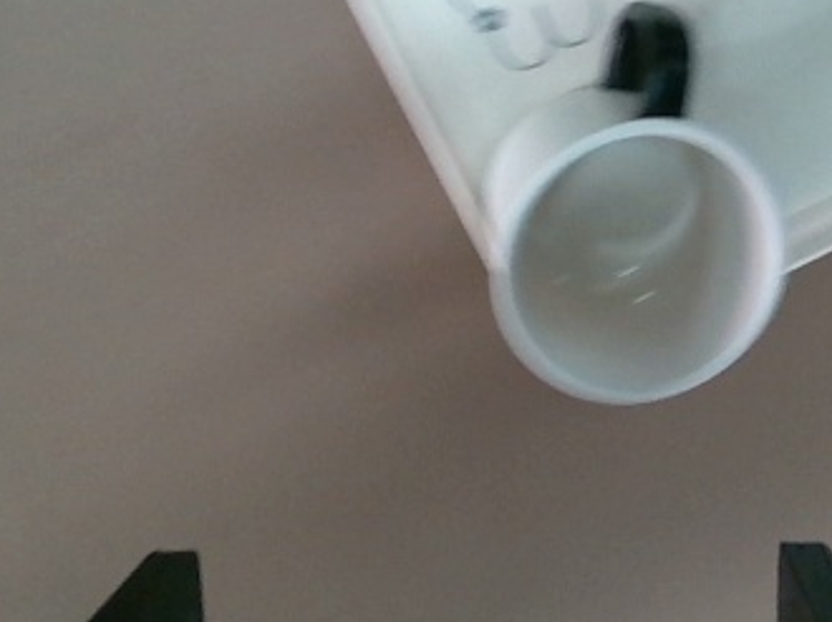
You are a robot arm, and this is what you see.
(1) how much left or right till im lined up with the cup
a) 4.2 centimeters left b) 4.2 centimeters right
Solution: b
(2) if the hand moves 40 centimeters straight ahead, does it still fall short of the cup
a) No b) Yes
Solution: a
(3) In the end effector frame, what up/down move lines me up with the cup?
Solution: 1.3 centimeters up
